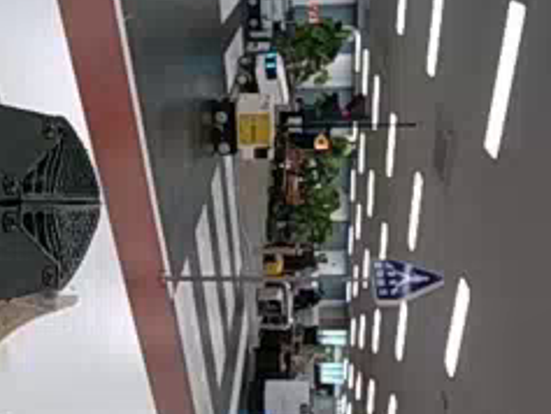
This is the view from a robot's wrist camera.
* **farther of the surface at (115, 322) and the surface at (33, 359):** The surface at (115, 322).
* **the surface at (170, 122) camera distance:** 4.06 metres.
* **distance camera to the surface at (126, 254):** 3.05 metres.
